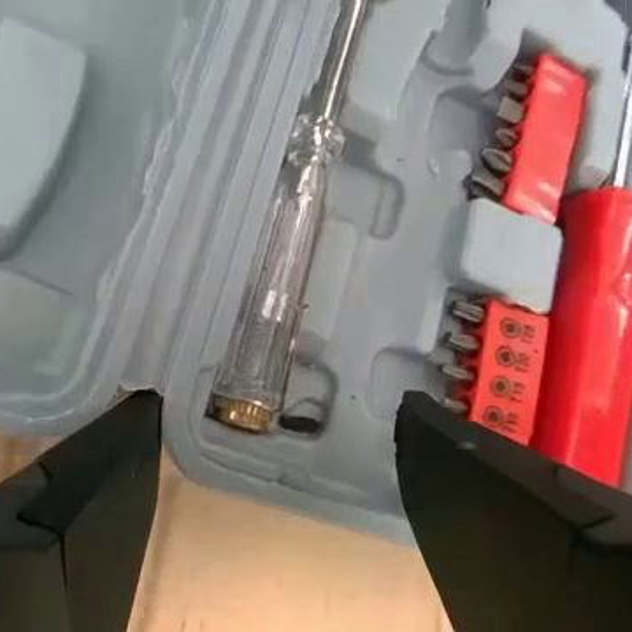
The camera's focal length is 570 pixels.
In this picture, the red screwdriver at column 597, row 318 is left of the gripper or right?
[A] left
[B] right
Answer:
B
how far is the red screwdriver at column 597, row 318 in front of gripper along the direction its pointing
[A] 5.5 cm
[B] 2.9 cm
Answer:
B
